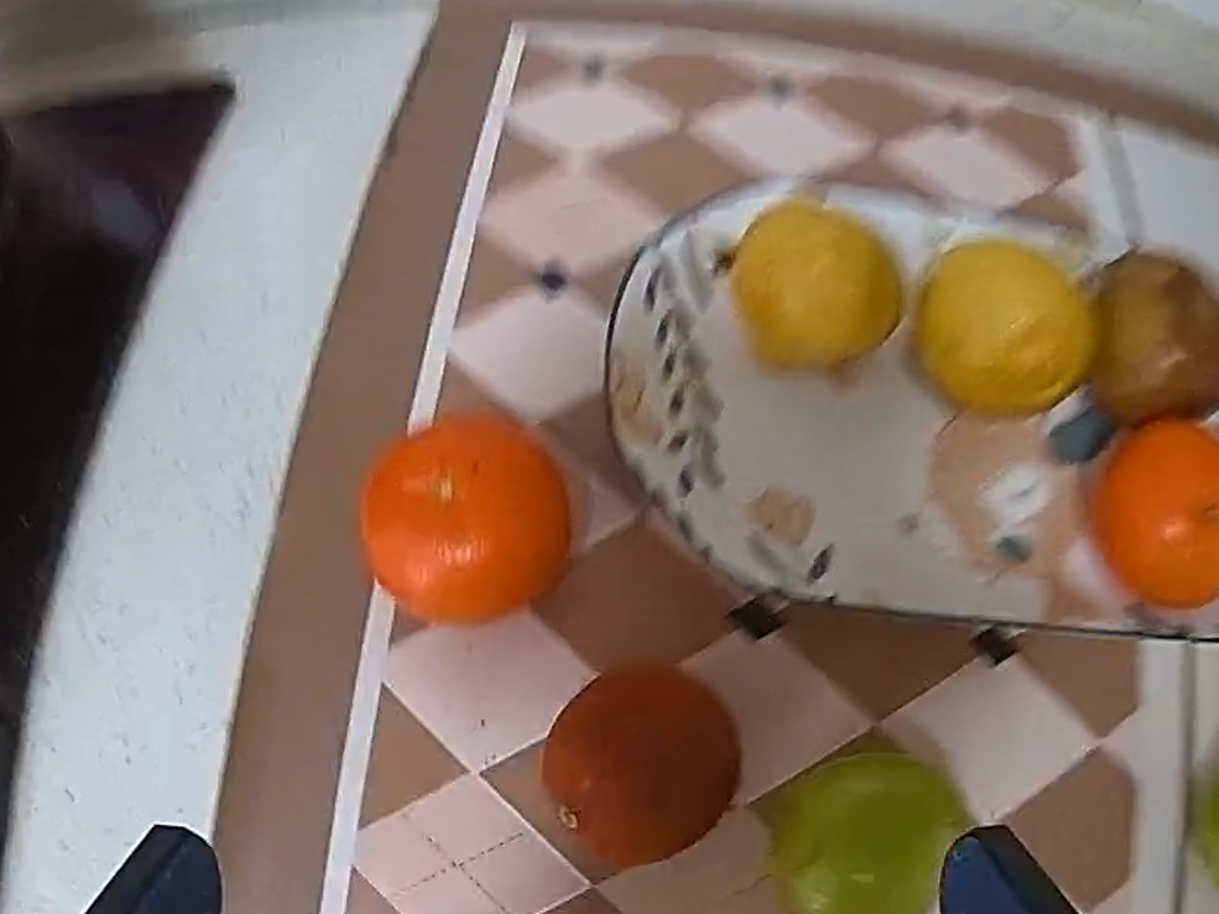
Relative to the small orange seen at column 467, row 506, the brownish fruit seen at column 1167, row 334 is, in the camera's directions, 23 centimetres right, 6 centimetres up and 1 centimetre back.
In image terms, the vertical direction the small orange seen at column 467, row 506 must move to reach the green fruit seen at column 865, row 829 is down.
Moving the brownish fruit seen at column 1167, row 334 over to the green fruit seen at column 865, row 829 requires a horizontal shift in the frame to the left.
